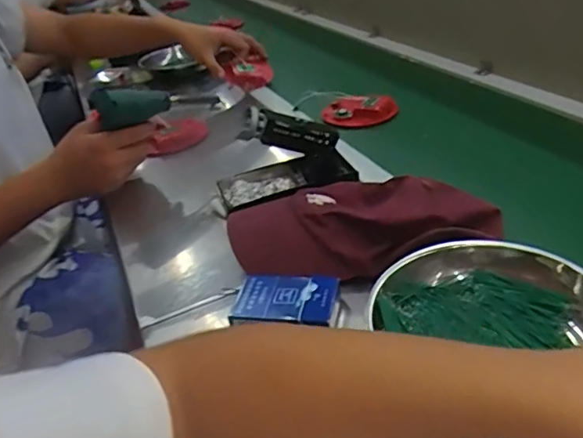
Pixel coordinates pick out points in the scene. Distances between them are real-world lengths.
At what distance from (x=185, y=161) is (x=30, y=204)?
0.471 m

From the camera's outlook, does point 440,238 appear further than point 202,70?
No

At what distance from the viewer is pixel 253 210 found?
567 millimetres

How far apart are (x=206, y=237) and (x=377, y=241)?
1.287 ft

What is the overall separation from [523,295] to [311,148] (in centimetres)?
31.3

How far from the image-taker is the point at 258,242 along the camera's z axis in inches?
20.51

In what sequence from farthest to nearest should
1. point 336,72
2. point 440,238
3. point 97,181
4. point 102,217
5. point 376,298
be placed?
point 336,72, point 102,217, point 97,181, point 440,238, point 376,298

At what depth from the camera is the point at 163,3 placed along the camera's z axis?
215.7 centimetres

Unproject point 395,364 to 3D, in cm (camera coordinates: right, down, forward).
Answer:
(5.3, 7.4, 26.7)

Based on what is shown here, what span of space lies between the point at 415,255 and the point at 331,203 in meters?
0.110

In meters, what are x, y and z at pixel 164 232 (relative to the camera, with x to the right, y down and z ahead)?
(-0.193, 0.020, 0.807)

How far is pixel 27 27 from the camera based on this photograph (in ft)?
3.443

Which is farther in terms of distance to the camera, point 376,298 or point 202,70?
point 202,70

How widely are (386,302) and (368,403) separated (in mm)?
169

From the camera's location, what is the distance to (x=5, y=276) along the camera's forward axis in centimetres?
85.4

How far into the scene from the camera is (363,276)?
0.498 m

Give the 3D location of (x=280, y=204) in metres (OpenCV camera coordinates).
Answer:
(-0.011, -0.016, 0.561)

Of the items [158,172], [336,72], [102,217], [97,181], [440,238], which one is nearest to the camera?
[440,238]

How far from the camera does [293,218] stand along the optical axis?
0.526 meters

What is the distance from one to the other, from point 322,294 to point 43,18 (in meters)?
0.900

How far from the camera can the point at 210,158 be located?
1.159m

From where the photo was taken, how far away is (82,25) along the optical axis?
3.650 ft

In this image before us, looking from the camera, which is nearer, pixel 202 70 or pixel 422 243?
pixel 422 243
